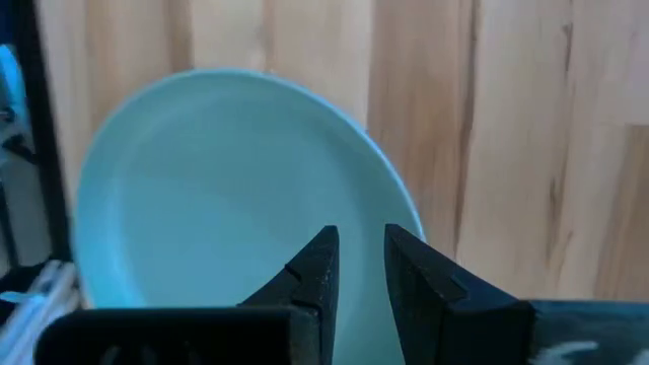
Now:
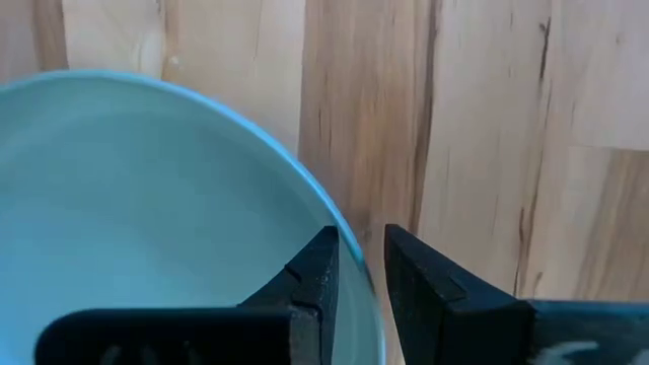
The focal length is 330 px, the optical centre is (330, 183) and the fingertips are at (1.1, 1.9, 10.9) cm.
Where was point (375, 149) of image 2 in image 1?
[427, 133]
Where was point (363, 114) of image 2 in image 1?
[417, 104]
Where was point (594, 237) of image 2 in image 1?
[619, 199]
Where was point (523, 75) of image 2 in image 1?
[551, 69]
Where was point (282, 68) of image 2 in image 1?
[353, 69]
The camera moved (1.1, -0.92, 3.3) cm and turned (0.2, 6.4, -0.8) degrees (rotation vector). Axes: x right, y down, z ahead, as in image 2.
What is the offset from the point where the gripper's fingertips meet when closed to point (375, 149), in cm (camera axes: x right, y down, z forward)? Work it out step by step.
Match in image 1: (427, 133)
Lens distortion: small
Corrected for the turn = (427, 133) rotated by (-0.2, -6.4, 0.8) degrees = (389, 137)
Disparity in x = 389 - 375 = 14 px
Pixels from centre = 389 - 330 = 59 px
Depth = (focal length * move right - pixels from centre * move ahead) / disparity = (330 * 1.1 - 59 * 3.3) / 14 = (363 - 194.7) / 14 = 168.3 / 14 = 12.0 cm
Right of the camera = (x - centre x) * depth / focal length = (375 - 330) * 12.0 / 330 = 1.6 cm
Down from the camera = (y - centre y) * depth / focal length = (149 - 183) * 12.0 / 330 = -1.2 cm
Offset = (right, down, depth) - fingertips = (1.6, -1.2, 12.0) - (1.1, 1.9, 10.9) = (0.5, -3.1, 1.1) cm
Is that point where the fingertips would close? no
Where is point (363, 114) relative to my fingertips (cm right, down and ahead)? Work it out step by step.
Match in image 1: (417, 104)
Lens distortion: small
Corrected for the turn = (417, 104) rotated by (-0.2, -6.4, 0.8) degrees = (380, 108)
Disparity in x = 380 - 363 = 17 px
Pixels from centre = 380 - 330 = 50 px
Depth = (focal length * move right - pixels from centre * move ahead) / disparity = (330 * 1.1 - 50 * 3.3) / 17 = (363 - 165) / 17 = 198 / 17 = 11.6 cm
Right of the camera = (x - centre x) * depth / focal length = (363 - 330) * 11.6 / 330 = 1.2 cm
Down from the camera = (y - centre y) * depth / focal length = (114 - 183) * 11.6 / 330 = -2.4 cm
Offset = (right, down, depth) - fingertips = (1.2, -2.4, 11.6) - (1.1, 1.9, 10.9) = (0.1, -4.3, 0.7) cm
Is that point where the fingertips would close? no
